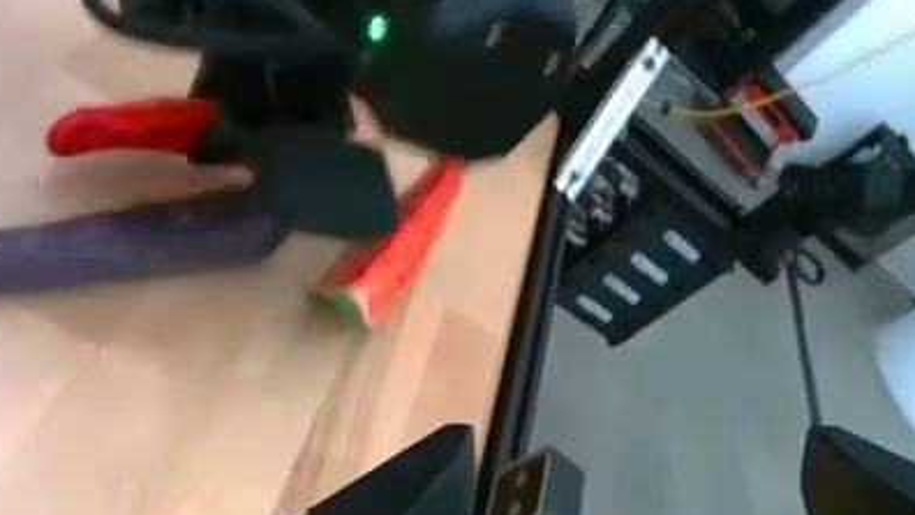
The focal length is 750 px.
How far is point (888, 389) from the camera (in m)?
3.808
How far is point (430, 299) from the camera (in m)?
0.472
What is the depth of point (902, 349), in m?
3.820
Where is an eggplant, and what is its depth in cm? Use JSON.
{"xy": [216, 229], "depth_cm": 34.6}
